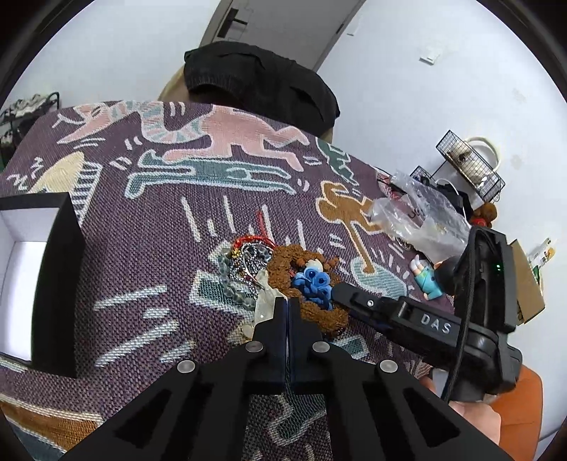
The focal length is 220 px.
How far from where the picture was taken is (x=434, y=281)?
0.977 feet

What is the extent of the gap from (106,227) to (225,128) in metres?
0.254

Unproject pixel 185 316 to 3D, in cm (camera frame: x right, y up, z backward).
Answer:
(-7.5, -5.3, -14.6)

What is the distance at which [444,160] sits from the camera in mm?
667

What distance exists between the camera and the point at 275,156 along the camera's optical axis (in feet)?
1.156

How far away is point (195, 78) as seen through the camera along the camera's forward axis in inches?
14.21

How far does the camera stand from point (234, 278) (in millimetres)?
182

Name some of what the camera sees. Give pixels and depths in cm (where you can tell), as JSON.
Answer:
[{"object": "black garment", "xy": [258, 78], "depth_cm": 44.9}, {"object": "clear plastic bag", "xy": [421, 216]}, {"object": "black box", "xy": [60, 283]}, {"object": "small doll", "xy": [427, 279], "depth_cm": 30.5}, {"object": "grey-green strand", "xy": [228, 288]}, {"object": "patterned cloth", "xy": [141, 248], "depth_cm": 15.8}]

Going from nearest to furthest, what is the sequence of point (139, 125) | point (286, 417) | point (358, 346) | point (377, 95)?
point (286, 417) < point (358, 346) < point (139, 125) < point (377, 95)

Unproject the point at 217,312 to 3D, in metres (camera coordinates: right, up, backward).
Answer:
(-0.053, -0.052, -0.160)

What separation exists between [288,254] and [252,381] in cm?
13.9

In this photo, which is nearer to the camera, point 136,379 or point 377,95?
point 136,379

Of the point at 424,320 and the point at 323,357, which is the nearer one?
the point at 323,357

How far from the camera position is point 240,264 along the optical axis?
0.188m

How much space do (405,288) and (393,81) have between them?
111.4 centimetres

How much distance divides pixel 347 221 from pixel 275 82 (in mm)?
446

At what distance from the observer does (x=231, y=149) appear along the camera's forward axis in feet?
1.013

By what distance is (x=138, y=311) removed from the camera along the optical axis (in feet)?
0.424
